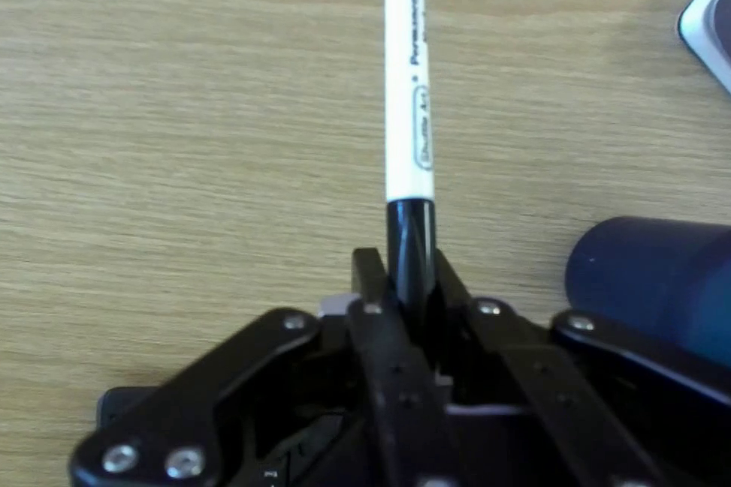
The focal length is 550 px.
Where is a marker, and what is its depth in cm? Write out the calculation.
Location: (411, 210)
Endpoints: (386, 137), (432, 136)
Apparent size = sqrt((432 - 386)**2 + (137 - 136)**2) = 46 px
Physical size ~ 1.2 cm
Distance = focal length * physical size / apparent size = 550 * 1.2 / 46 = 14.3 cm
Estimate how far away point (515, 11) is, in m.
0.25
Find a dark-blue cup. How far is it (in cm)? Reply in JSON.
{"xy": [681, 278], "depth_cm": 20.2}
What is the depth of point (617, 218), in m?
0.27
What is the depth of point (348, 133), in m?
0.25
